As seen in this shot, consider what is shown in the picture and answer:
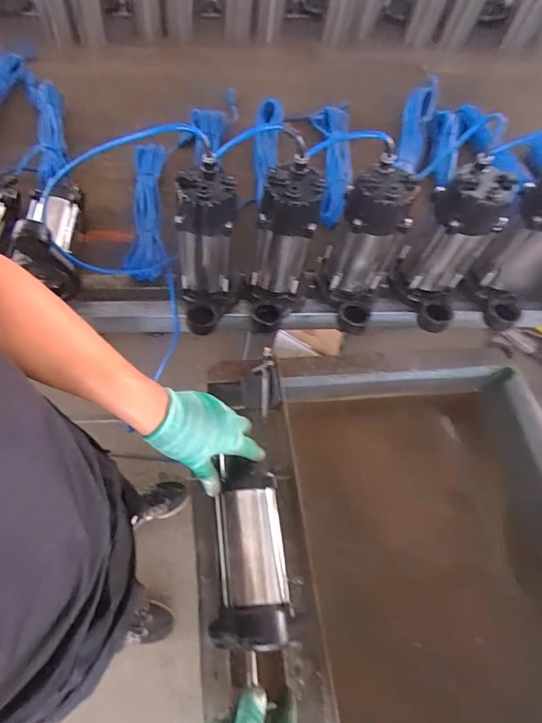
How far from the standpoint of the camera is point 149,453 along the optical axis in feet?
4.47

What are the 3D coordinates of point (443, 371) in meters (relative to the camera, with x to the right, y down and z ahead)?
(0.300, 0.022, 0.803)

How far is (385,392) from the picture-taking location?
2.738 feet

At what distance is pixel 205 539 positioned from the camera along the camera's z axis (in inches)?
23.11

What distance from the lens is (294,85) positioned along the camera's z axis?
49.28 inches

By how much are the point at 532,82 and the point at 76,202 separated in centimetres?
126.8

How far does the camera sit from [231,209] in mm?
610

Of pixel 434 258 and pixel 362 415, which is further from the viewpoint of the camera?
pixel 362 415

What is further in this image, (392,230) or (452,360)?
(452,360)

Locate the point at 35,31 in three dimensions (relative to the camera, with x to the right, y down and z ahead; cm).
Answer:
(-63.7, -87.4, 105.5)

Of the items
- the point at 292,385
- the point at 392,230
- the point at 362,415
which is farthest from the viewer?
the point at 362,415

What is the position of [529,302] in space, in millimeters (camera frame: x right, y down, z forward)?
(468, -104, 855)

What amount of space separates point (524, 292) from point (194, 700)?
127.2cm

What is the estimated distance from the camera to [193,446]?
47.6 cm

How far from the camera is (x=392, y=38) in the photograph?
1280 millimetres

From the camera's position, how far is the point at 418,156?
98.0 cm

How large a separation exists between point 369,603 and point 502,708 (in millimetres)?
221

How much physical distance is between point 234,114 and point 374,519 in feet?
3.20

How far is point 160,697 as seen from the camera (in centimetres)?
107.6

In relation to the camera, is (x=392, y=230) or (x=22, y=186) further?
(x=22, y=186)

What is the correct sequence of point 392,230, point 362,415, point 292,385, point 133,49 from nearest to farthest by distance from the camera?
point 392,230 → point 292,385 → point 362,415 → point 133,49

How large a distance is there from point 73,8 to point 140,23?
0.18m

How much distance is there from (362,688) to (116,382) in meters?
0.63
